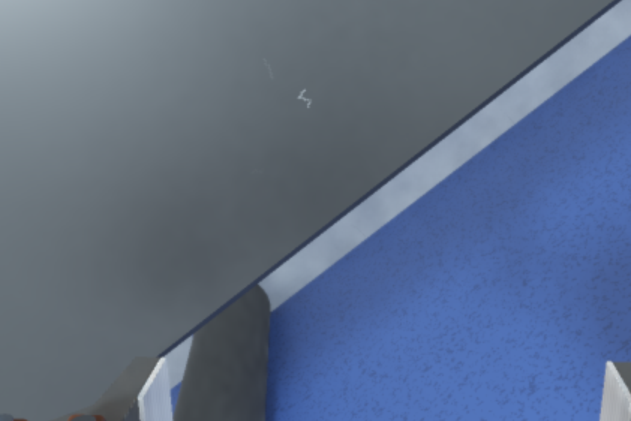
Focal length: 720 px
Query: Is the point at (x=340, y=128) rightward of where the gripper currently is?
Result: No.
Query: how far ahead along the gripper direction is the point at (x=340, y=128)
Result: Approx. 32 mm.
